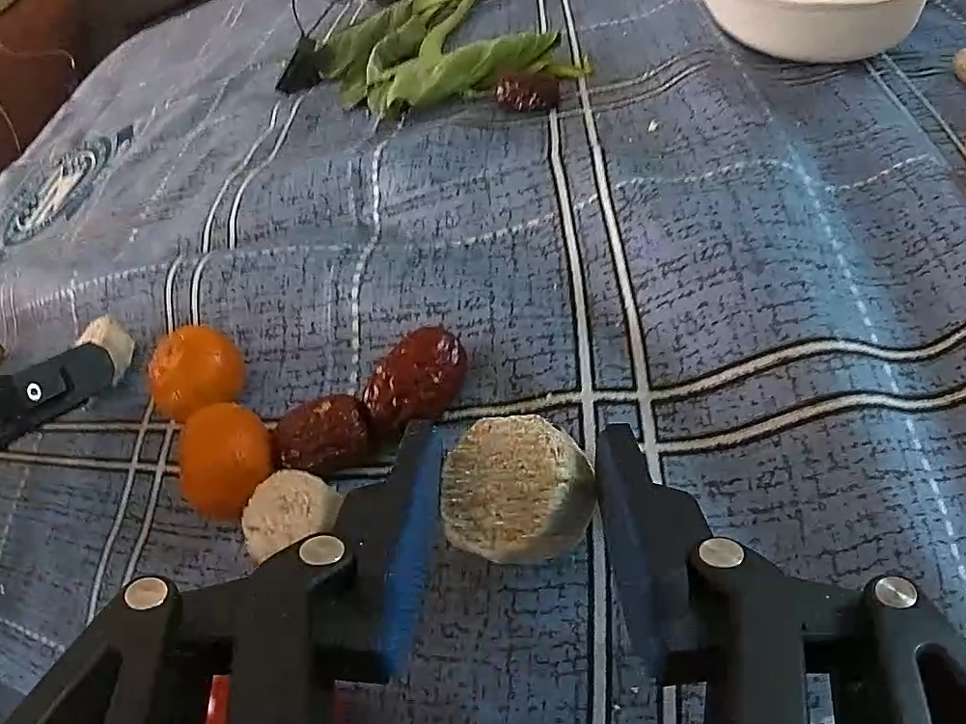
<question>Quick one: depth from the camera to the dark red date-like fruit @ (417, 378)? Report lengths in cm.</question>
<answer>I'd estimate 15.2 centimeters.</answer>
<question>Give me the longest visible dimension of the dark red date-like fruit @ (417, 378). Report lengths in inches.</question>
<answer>It's 1.3 inches long.</answer>
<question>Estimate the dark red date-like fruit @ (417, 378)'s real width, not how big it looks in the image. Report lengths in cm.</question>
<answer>It measures about 2.1 centimeters.</answer>
